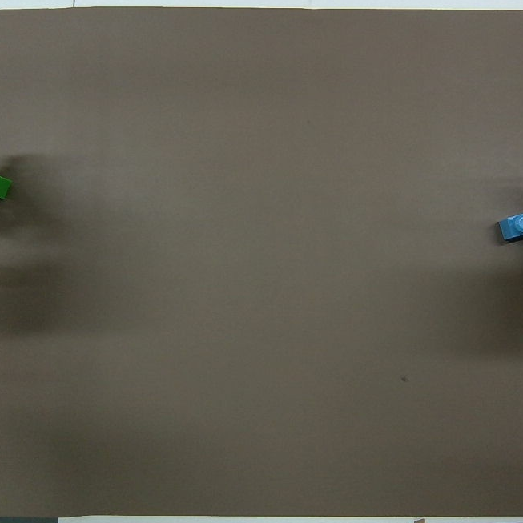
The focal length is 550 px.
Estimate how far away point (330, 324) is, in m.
0.84
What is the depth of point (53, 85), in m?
0.89
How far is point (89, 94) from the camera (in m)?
0.89
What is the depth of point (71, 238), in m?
0.85
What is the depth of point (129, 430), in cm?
82.2
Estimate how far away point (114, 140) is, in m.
0.88
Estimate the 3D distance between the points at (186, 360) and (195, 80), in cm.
44.5
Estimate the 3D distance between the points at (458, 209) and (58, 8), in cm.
72.6
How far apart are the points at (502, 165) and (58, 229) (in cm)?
70.6
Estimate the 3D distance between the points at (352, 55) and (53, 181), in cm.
51.8
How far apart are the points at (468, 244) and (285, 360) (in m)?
0.34
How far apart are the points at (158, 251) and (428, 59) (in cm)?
53.0
